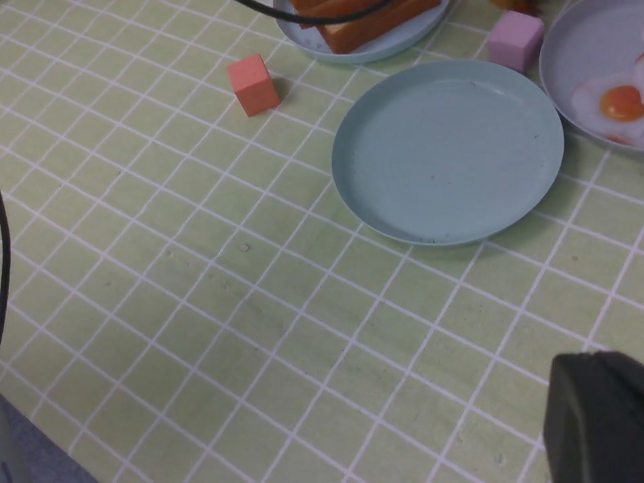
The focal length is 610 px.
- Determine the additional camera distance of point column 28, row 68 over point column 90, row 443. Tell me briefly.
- 25.0 cm, approximately.
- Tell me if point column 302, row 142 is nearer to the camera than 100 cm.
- yes
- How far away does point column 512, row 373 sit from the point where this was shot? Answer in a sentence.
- The depth is 40.9 cm.
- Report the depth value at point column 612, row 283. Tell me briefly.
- Somewhere near 42.1 cm.
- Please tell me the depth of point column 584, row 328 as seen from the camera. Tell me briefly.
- Somewhere near 41.1 cm.
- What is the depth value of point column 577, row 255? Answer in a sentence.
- It's roughly 43.8 cm from the lens.
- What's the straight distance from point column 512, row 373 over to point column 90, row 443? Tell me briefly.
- Just about 31.6 cm.
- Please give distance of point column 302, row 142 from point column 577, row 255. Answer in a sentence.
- That's roughly 25.7 cm.
